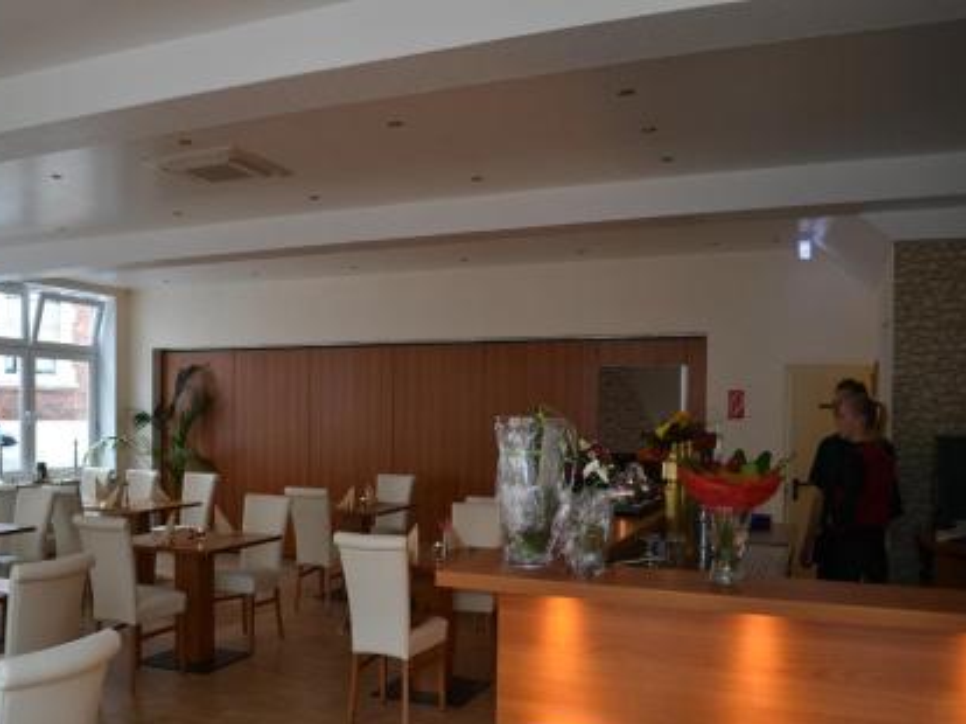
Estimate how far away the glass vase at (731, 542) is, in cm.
258.4
